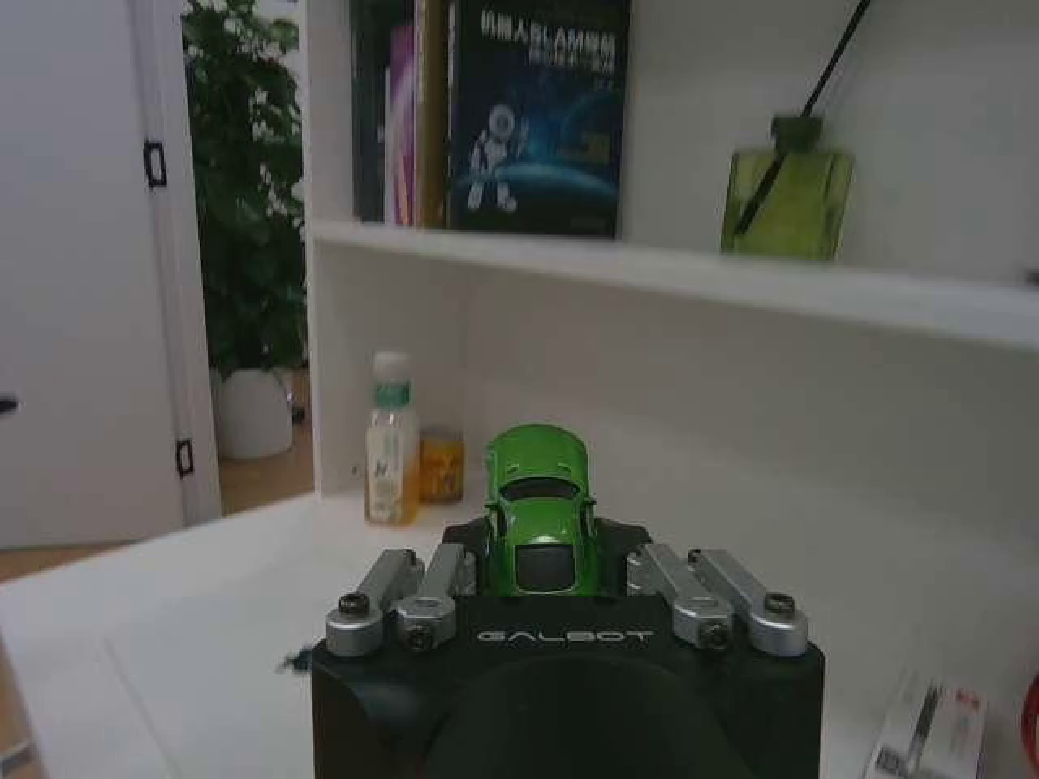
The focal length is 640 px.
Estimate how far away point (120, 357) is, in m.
1.883
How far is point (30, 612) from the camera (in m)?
0.568
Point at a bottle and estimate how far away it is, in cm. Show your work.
Location: (388, 461)
Edge pixels: (392, 351), (392, 525)
Apparent size = 525 - 351 = 174 px
Actual size ≈ 20.5 cm
Depth = focal length · actual size / apparent size = 640 · 20.5 / 174 = 75.4 cm
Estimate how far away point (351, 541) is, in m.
0.714
